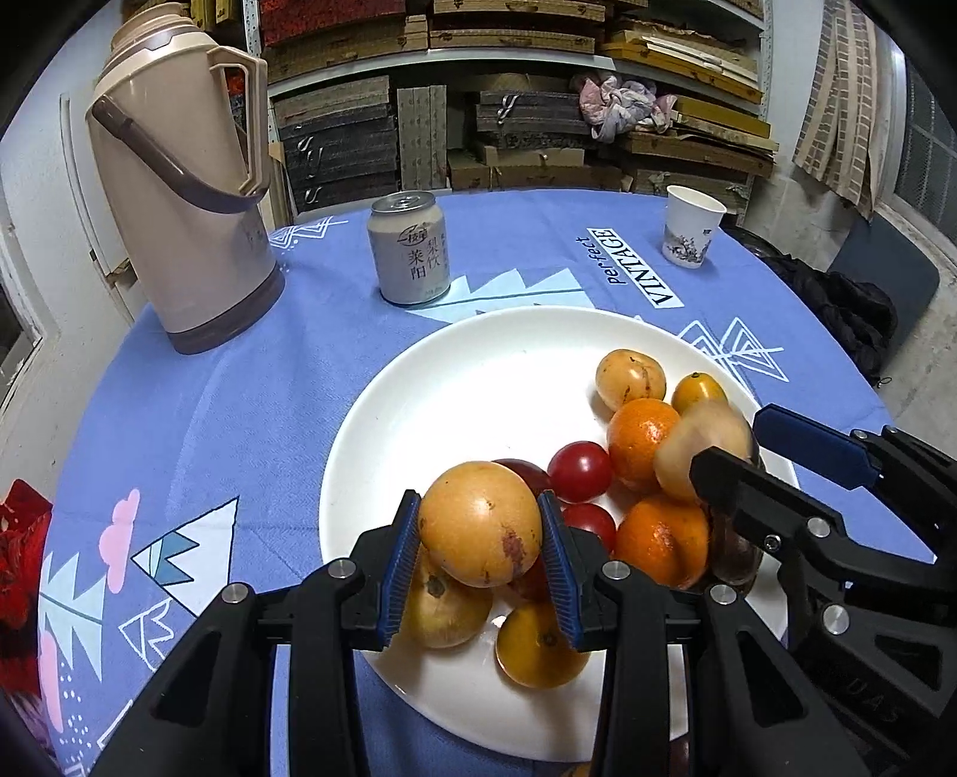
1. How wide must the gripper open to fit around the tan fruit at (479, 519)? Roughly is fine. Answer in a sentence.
For the tan fruit at (479, 519), the width is 0.04 m.
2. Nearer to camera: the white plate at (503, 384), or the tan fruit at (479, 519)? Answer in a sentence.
Of the white plate at (503, 384) and the tan fruit at (479, 519), nearest the camera position is the tan fruit.
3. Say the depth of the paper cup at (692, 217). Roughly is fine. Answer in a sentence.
The estimated depth of the paper cup at (692, 217) from the camera is 0.31 m.
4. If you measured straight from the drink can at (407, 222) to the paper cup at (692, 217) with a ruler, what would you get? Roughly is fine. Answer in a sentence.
The real-world distance between the drink can at (407, 222) and the paper cup at (692, 217) is approximately 0.30 m.
